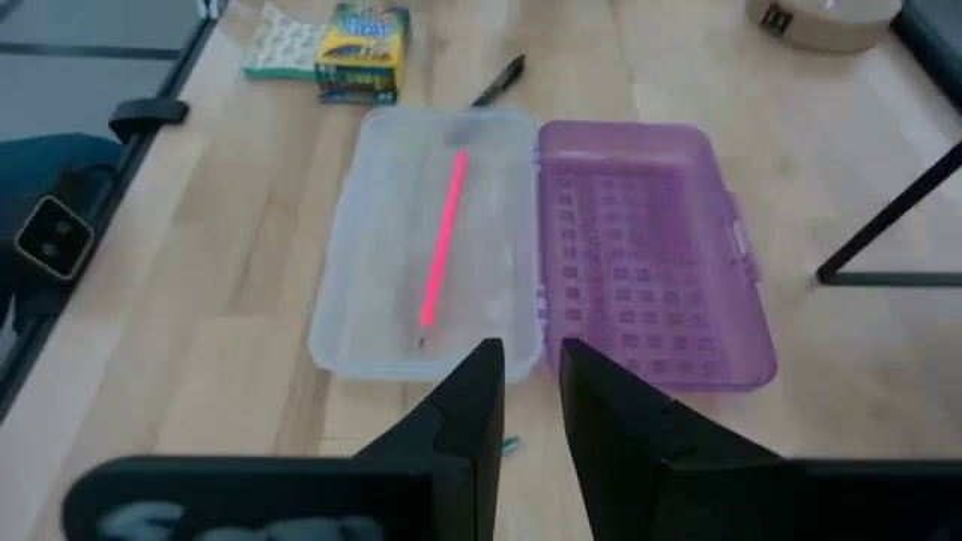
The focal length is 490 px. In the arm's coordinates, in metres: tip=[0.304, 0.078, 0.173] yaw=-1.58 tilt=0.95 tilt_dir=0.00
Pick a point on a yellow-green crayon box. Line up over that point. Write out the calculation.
Yellow-green crayon box: pixel (358, 62)
Spot straight below the gripper: (504, 500)
Error right in the picture ≈ -0.122 m
Error up in the picture ≈ 0.344 m
Picture right, in the arm's axes = (cos(yaw), sin(yaw)) = (cos(-1.58), sin(-1.58)) = (-0.009, -1.000)
Picture up, in the arm's axes = (-sin(yaw), cos(yaw)) = (1.000, -0.009)
Move = error right × picture right + error up × picture up = -0.122 × (-0.009, -1.000) + 0.344 × (1.000, -0.009) = (0.345, 0.119) m
Goal = tip + move = (0.304, 0.078) + (0.345, 0.119) = (0.649, 0.197) m
Length of the move = √(0.345² + 0.119²) = 0.365 m
Lined up to begin with (within 0.02 m)? 0.365 ≥ 0.02, so no
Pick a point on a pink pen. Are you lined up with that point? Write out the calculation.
Pink pen: pixel (436, 277)
Spot straight below the gripper: (504, 500)
Error right in the picture ≈ -0.044 m
Error up in the picture ≈ 0.140 m
Picture right, in the arm's axes = (cos(yaw), sin(yaw)) = (cos(-1.58), sin(-1.58)) = (-0.009, -1.000)
Picture up, in the arm's axes = (-sin(yaw), cos(yaw)) = (1.000, -0.009)
Move = error right × picture right + error up × picture up = -0.044 × (-0.009, -1.000) + 0.140 × (1.000, -0.009) = (0.140, 0.043) m
Goal = tip + move = (0.304, 0.078) + (0.140, 0.043) = (0.444, 0.121) m
Length of the move = √(0.140² + 0.043²) = 0.146 m
Lined up (within 0.02 m)? 0.146 ≥ 0.02, so no
